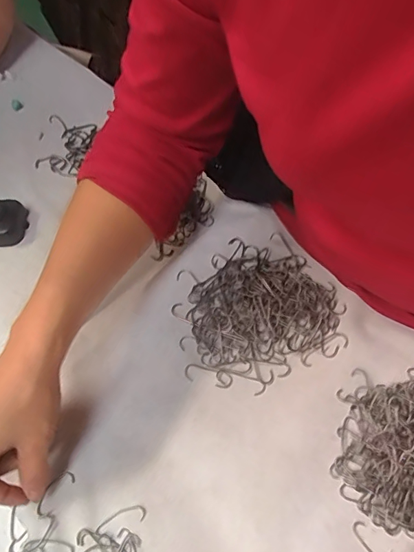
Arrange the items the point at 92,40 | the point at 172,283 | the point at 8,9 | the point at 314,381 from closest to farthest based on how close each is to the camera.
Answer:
the point at 314,381
the point at 172,283
the point at 8,9
the point at 92,40

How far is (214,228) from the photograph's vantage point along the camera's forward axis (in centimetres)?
44.9

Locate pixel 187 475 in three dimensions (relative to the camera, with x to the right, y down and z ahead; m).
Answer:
(-0.015, 0.159, 0.319)

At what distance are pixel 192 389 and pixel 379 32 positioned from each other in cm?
27.2

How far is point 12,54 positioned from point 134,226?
0.430m

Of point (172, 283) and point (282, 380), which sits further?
point (172, 283)

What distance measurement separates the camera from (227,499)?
0.310m

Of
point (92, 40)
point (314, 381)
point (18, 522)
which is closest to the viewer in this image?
point (18, 522)

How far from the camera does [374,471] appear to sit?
315 mm

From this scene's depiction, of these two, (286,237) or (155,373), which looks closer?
(155,373)

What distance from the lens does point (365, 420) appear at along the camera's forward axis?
0.340 meters

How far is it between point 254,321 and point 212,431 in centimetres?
10.6

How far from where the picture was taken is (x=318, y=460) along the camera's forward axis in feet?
1.065

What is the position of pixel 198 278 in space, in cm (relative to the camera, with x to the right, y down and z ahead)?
(-0.9, 0.5, 41.6)

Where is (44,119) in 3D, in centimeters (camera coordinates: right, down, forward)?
(-20.1, -18.8, 54.5)

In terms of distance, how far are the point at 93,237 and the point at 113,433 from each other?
0.160 meters

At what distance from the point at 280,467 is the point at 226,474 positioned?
0.043 m

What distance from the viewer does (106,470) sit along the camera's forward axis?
0.321m

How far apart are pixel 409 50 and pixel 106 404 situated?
30.5cm

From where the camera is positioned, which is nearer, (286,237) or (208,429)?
(208,429)

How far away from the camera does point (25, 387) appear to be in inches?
10.49

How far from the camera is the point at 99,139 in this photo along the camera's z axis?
0.348 metres

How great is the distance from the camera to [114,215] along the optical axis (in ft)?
1.069
